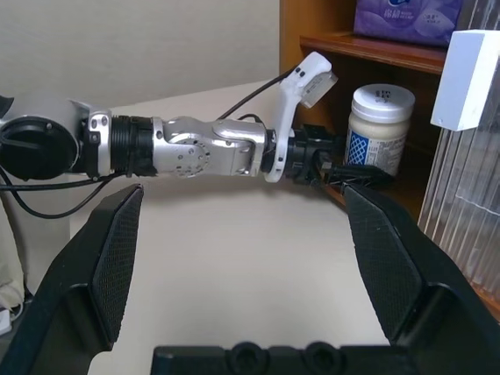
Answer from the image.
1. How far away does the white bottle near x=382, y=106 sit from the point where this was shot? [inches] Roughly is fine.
About 11 inches from the camera.
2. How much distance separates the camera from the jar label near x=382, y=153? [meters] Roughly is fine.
Depth: 0.31 meters.
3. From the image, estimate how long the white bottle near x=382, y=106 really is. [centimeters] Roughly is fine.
About 8 centimeters, I think.
